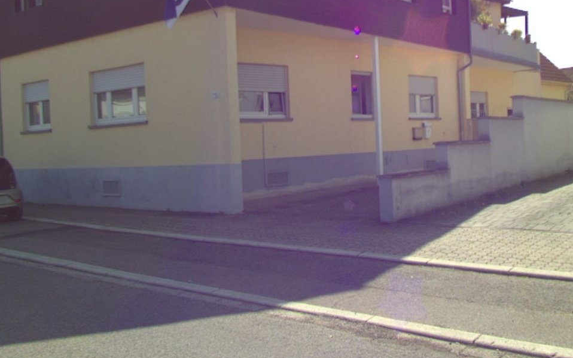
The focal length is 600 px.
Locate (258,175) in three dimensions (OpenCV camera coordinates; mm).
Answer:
(-657, -103, 14671)

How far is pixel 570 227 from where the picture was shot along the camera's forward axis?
27.3 feet

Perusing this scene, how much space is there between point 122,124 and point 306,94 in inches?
181

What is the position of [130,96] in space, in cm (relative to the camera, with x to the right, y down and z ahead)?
(-425, -224, 1686)

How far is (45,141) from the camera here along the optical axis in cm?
1677

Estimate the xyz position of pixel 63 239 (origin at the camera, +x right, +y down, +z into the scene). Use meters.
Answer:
(-3.93, 1.02, 11.16)

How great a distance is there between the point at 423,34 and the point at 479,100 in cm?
850

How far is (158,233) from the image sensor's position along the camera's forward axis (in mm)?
10916

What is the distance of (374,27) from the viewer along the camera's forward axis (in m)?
15.7

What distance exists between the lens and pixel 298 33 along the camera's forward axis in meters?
14.8

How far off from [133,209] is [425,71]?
9952 millimetres

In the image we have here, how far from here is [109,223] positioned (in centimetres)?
1272

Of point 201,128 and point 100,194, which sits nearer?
point 201,128

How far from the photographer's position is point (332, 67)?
636 inches

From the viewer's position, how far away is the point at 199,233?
10505mm

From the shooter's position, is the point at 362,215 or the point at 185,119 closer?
the point at 362,215

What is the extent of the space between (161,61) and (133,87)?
4.31 ft

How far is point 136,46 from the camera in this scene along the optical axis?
45.8 feet

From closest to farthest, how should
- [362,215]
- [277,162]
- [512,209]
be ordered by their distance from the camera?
[512,209] < [362,215] < [277,162]

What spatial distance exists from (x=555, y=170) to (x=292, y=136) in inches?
281

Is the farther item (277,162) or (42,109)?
(42,109)

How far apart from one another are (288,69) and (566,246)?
9.51 metres

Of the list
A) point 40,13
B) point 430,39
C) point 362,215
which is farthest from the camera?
point 430,39
